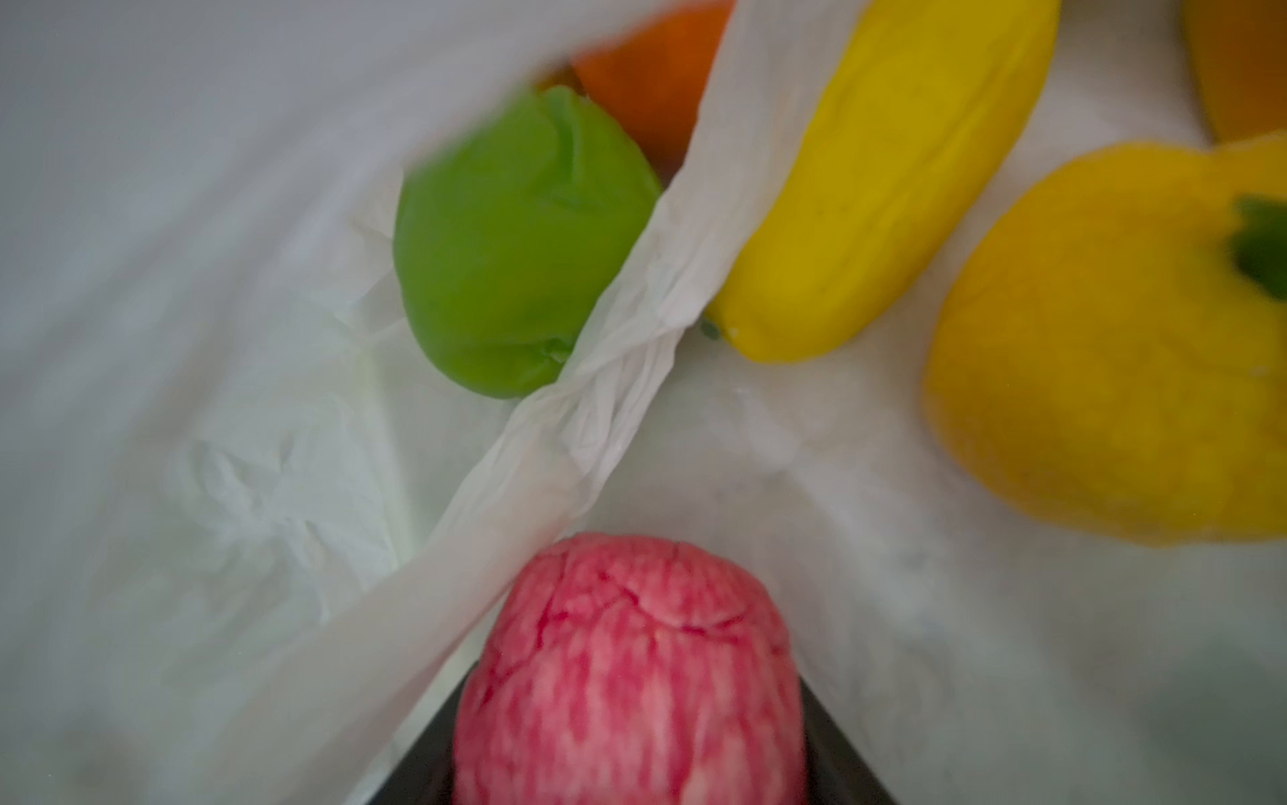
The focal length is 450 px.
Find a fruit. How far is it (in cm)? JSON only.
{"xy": [932, 93], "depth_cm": 8.5}
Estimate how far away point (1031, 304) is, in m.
0.08
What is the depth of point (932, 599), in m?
0.11
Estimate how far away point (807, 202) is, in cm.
9.1
